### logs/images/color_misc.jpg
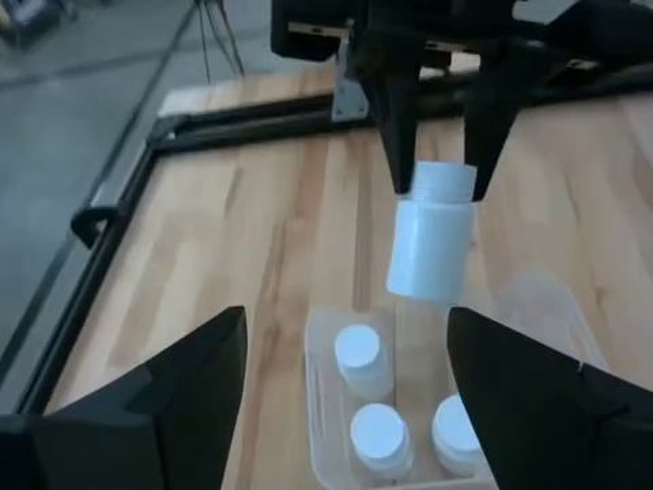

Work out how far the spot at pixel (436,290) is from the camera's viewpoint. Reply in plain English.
From the lens, the spot at pixel (436,290) is about 21.8 centimeters away.
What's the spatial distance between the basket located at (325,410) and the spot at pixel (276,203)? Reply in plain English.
The basket located at (325,410) and the spot at pixel (276,203) sit about 27.4 centimeters from each other.
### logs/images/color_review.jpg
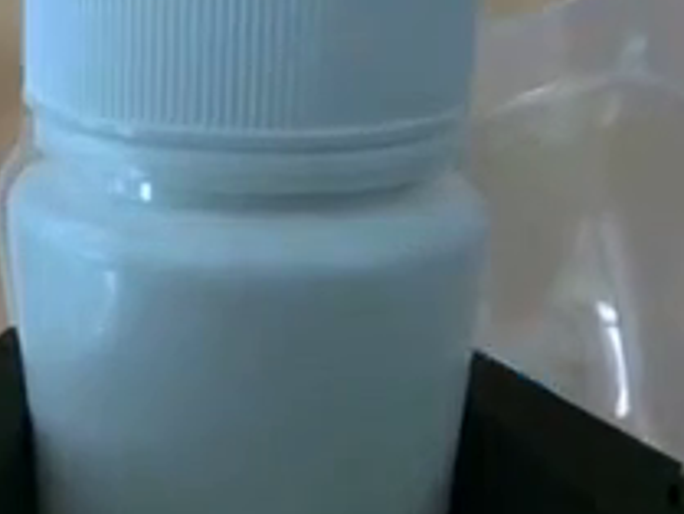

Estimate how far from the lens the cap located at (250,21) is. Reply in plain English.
Looking through the camera, the cap located at (250,21) is about 7.0 centimeters away.
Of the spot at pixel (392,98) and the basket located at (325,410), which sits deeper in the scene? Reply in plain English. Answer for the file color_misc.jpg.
From the camera's viewpoint, the farther of the spot at pixel (392,98) and the basket located at (325,410) is the basket located at (325,410).
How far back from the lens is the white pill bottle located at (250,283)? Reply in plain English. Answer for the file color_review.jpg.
The depth of the white pill bottle located at (250,283) is 7.2 centimeters.
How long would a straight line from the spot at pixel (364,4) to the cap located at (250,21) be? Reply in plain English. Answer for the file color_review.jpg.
The distance from the spot at pixel (364,4) to the cap located at (250,21) is 0.8 centimeters.
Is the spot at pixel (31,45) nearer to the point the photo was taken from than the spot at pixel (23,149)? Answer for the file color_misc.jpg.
No.
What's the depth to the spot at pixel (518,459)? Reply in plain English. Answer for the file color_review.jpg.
The distance between the lens and the spot at pixel (518,459) is 8.5 centimeters.
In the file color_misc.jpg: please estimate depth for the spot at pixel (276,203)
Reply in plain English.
Along the camera's viewing axis, the spot at pixel (276,203) is 56.4 centimeters out.
